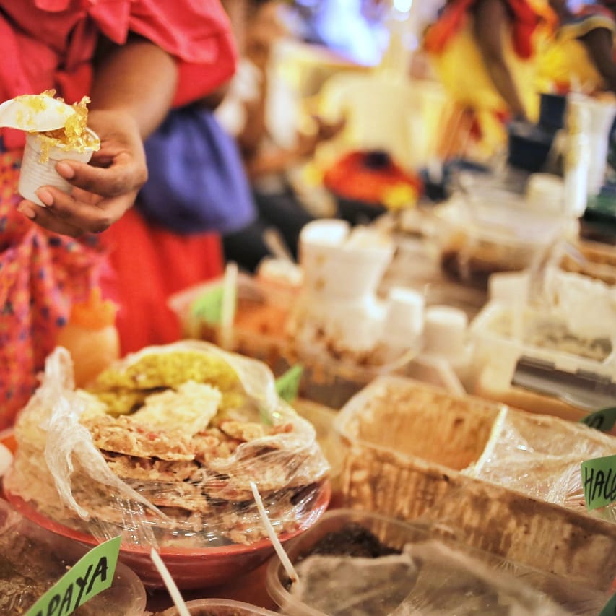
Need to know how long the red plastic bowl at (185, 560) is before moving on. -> 234 millimeters
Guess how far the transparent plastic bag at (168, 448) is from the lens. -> 846 millimeters
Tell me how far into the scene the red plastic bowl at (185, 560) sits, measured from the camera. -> 828 millimeters
